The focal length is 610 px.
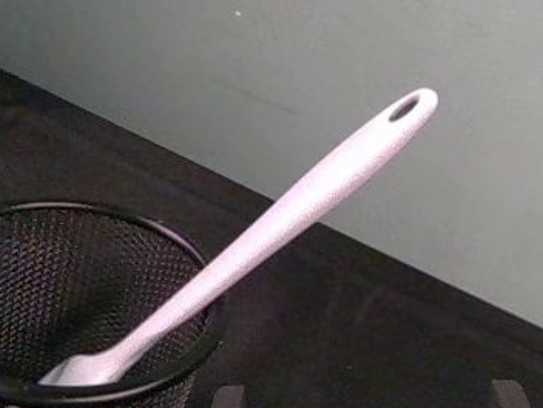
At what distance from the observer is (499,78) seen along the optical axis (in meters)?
0.65

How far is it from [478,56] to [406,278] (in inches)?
13.46

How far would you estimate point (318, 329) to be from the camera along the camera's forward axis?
353 millimetres

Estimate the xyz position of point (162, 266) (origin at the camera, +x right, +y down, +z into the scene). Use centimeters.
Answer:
(-3.8, 2.2, 22.2)

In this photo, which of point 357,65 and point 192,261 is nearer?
point 192,261

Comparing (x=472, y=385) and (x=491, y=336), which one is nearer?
(x=472, y=385)

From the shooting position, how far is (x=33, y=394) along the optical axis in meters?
0.15

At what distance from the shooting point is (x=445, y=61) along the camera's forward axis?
2.173 feet

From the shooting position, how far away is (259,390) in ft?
1.01

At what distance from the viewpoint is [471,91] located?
26.13 inches

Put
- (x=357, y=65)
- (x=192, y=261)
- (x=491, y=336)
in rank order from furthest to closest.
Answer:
(x=357, y=65) → (x=491, y=336) → (x=192, y=261)

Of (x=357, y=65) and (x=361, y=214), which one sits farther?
(x=361, y=214)

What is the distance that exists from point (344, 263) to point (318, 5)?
392mm

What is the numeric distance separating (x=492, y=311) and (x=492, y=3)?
364 millimetres

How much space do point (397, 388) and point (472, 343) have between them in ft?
0.25

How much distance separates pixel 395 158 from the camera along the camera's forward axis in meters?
0.73

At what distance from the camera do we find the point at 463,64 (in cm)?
65.5

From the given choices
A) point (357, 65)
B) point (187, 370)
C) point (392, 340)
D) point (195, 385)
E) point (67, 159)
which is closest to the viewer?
point (187, 370)

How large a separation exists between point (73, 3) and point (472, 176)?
1.865 feet

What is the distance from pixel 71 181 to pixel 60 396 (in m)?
0.28

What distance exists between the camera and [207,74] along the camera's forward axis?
30.99 inches

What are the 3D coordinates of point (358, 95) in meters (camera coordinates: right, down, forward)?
(0.105, -0.131, 0.718)

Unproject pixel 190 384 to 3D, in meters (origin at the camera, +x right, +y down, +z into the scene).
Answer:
(-0.023, 0.052, 0.180)
